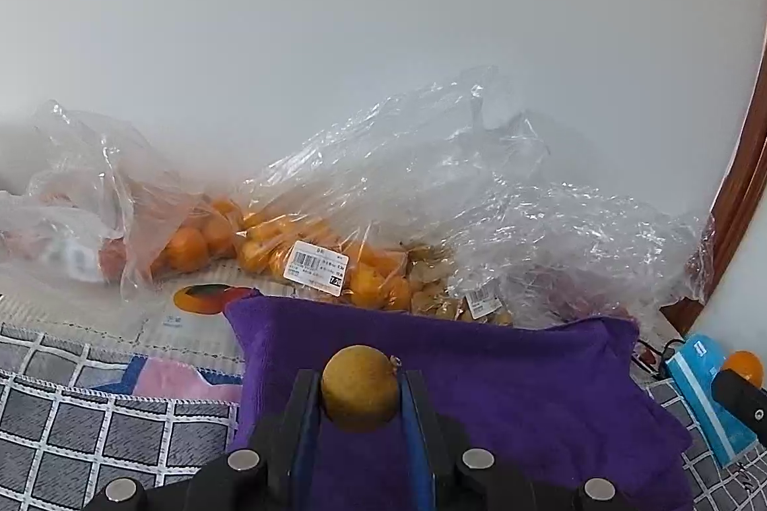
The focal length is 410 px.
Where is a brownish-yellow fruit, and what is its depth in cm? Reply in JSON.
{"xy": [359, 379], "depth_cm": 10.7}
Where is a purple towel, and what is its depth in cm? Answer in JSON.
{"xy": [554, 399], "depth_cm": 31.9}
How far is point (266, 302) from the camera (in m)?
0.293
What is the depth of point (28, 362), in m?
0.216
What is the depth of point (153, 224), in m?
0.263
